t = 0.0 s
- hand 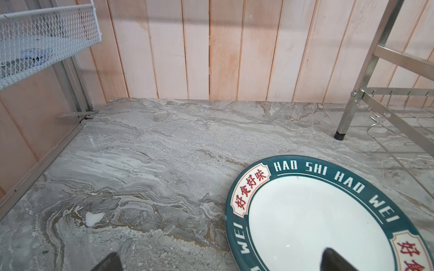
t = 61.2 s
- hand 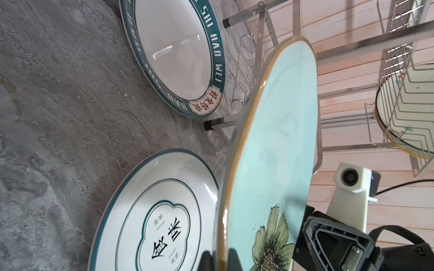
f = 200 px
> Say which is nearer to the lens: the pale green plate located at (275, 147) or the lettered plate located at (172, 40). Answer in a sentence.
The pale green plate is closer.
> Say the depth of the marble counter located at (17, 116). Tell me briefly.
Approximately 14.1 cm.
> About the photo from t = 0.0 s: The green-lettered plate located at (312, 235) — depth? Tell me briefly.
Roughly 21.1 cm from the viewpoint.
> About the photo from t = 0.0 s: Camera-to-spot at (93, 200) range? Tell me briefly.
Close to 24.8 cm.
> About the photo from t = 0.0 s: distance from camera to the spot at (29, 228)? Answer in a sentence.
It's roughly 21.9 cm from the lens.
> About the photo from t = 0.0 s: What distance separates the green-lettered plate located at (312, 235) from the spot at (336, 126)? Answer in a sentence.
I get 25.6 cm.
